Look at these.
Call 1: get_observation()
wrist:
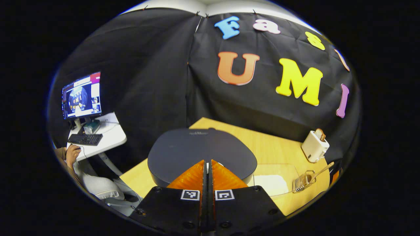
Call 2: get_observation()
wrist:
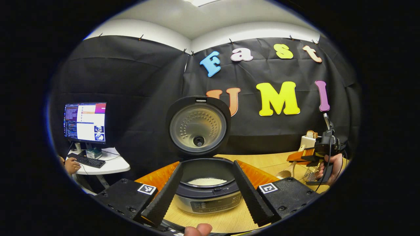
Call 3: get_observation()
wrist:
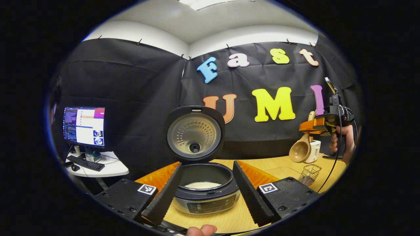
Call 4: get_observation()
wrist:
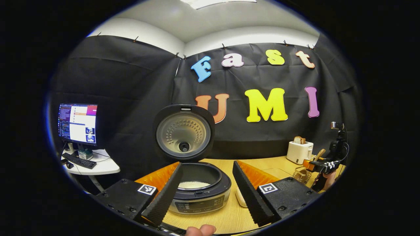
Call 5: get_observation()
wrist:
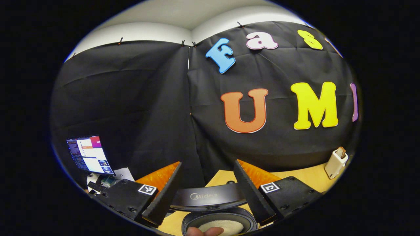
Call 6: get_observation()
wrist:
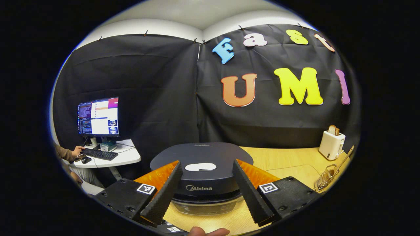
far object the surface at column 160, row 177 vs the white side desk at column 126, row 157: white side desk at column 126, row 157
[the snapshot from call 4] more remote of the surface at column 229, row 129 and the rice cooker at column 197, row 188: surface at column 229, row 129
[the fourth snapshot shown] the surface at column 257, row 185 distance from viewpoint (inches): 3
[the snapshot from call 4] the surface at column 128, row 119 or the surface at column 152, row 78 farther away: surface at column 152, row 78
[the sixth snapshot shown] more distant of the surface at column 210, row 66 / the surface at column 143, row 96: surface at column 210, row 66
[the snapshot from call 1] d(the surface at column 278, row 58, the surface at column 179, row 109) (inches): 37
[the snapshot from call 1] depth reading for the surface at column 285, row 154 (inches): 18
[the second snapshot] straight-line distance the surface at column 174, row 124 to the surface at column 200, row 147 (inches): 5
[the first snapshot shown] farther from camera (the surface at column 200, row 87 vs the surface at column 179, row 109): surface at column 179, row 109
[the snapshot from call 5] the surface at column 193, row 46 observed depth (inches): 31
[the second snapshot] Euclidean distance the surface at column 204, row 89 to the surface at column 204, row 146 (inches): 29
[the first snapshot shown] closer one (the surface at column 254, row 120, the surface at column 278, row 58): surface at column 278, row 58
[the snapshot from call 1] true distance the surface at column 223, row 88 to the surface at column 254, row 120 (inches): 14
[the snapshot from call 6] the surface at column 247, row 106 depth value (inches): 28
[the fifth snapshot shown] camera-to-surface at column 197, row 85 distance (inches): 30
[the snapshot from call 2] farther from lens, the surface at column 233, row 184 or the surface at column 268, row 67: surface at column 268, row 67
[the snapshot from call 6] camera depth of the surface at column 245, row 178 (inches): 4
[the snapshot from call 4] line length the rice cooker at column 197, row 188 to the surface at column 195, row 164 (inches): 6
